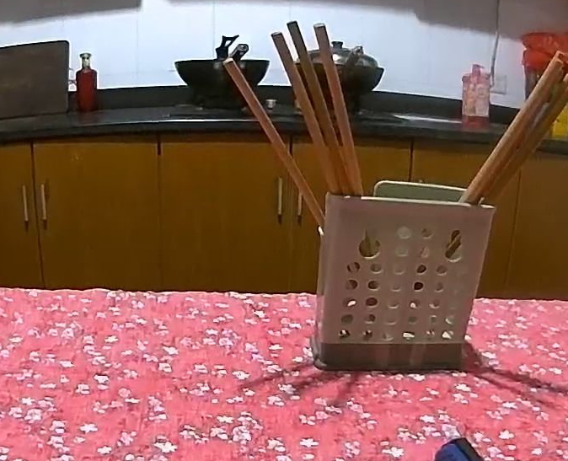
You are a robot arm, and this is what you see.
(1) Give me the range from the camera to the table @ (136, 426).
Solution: The estimated depth of the table @ (136, 426) from the camera is 317 millimeters.
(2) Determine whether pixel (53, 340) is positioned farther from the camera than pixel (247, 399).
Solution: Yes
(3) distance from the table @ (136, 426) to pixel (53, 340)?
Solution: Taking depth into account, the table @ (136, 426) and pixel (53, 340) are 152 millimeters apart.
